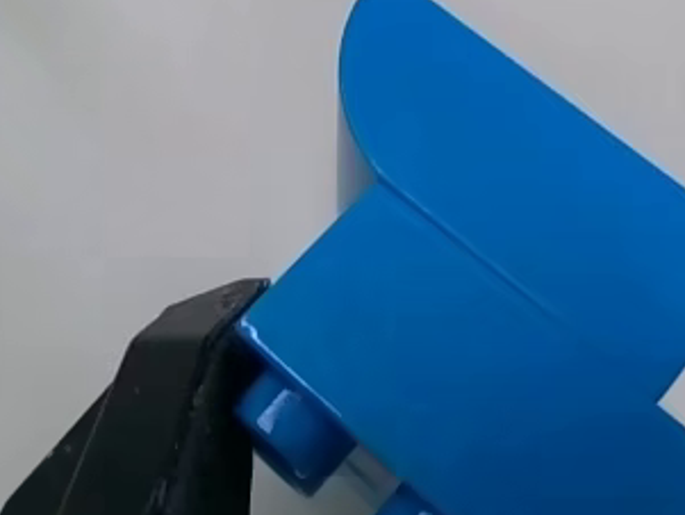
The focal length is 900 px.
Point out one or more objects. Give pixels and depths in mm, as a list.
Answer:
- blue block [535, 338]: 74 mm

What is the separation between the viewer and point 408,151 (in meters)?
0.080

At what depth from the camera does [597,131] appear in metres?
0.083

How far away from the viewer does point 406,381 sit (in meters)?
0.073

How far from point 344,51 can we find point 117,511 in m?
0.045

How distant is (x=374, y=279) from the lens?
2.99 inches

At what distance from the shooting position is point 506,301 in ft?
0.245

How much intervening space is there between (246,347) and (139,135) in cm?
6.9

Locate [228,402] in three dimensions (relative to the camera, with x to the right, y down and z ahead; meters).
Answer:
(-0.010, 0.013, 0.079)

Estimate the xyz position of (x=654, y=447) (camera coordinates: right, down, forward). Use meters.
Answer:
(0.025, 0.015, 0.071)

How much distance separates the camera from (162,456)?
0.221 ft

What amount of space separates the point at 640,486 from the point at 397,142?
0.035 m

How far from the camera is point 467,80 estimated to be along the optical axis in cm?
8.4

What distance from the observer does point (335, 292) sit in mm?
76
